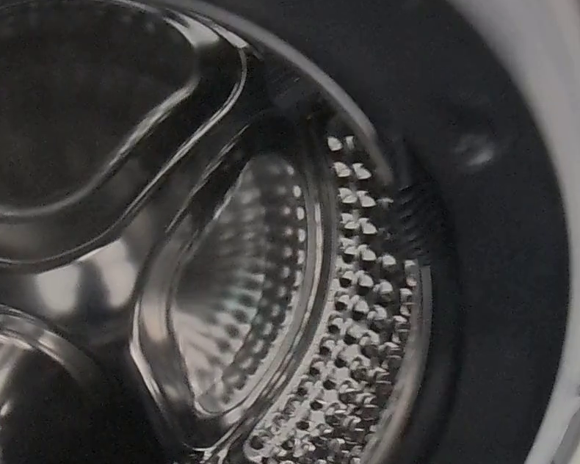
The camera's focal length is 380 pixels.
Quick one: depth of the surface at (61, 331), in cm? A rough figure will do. 29 cm
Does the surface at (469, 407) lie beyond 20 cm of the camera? No
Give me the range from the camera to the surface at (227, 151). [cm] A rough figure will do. 35 cm
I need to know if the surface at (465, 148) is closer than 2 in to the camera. No
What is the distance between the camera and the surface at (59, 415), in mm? 300 mm
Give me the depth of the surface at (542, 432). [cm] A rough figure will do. 12 cm
